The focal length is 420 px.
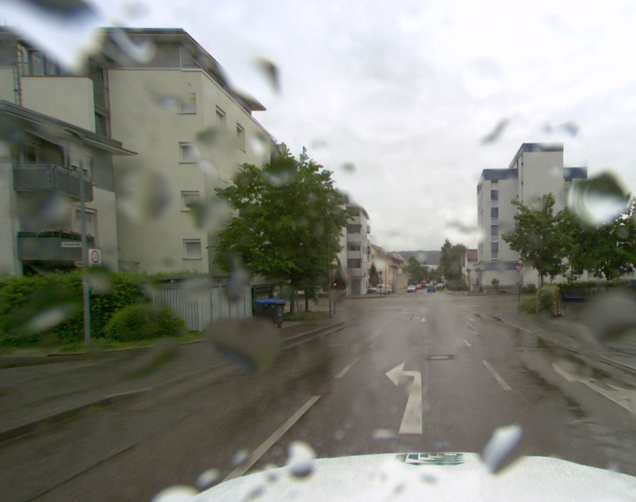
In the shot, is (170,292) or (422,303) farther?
(422,303)

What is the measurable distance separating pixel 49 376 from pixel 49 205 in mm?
15268

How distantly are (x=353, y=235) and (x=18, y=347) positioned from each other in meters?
60.3

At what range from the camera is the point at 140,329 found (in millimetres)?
14848

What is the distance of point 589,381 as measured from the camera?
619 cm

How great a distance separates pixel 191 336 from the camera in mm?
15829

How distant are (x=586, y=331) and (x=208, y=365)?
1225cm

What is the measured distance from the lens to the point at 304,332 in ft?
56.7

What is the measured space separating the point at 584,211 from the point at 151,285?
3235cm

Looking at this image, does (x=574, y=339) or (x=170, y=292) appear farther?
(x=170, y=292)

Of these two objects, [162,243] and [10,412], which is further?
[162,243]

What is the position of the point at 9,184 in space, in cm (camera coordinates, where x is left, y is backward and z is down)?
(1153, -2043, -240)

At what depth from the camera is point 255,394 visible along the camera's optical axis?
6.90 metres

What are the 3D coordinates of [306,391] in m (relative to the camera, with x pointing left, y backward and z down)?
(0.15, -6.75, 2.20)

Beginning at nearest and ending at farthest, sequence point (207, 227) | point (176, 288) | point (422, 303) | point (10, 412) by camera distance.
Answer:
1. point (10, 412)
2. point (176, 288)
3. point (207, 227)
4. point (422, 303)

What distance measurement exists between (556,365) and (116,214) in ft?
84.3

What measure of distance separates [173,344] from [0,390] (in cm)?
613

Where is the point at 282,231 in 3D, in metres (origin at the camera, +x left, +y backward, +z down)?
(1.65, -24.42, -1.00)

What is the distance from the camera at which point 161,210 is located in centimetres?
2718

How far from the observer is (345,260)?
67.8m

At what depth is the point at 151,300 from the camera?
18.1 m

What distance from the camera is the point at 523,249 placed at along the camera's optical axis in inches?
1133

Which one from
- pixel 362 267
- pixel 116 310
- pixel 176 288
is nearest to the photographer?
pixel 116 310
